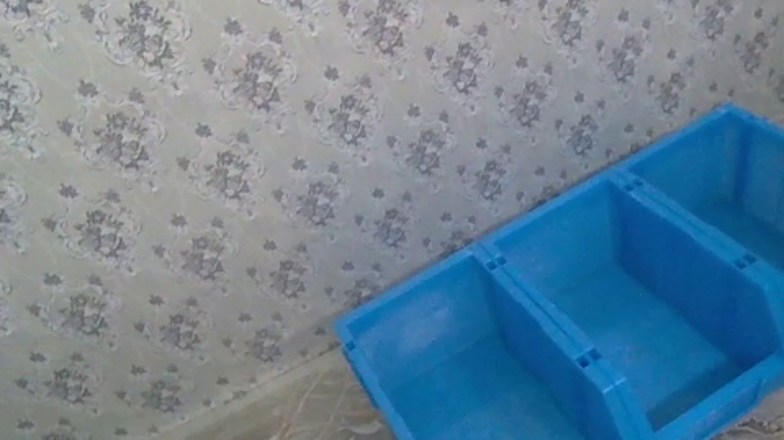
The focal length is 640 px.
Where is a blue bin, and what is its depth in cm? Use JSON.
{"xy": [586, 344], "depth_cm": 48.8}
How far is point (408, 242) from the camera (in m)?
0.687
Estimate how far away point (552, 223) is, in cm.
61.2
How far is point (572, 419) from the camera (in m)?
0.564
